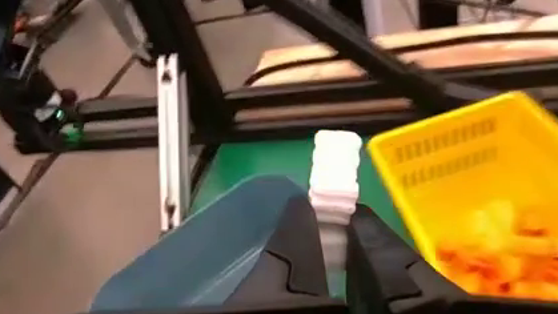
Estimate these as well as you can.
[request] Which of the two, point column 112, row 92 or point column 84, row 4, is further from the camera?
[reply] Point column 84, row 4.
[request] Relative to the camera, is point column 236, row 41 farther off than point column 41, row 240? (yes/no)
[reply] Yes.
[request] Point column 0, row 67 and point column 269, row 31: how much farther off is the second one?
[reply] 1.93 m.
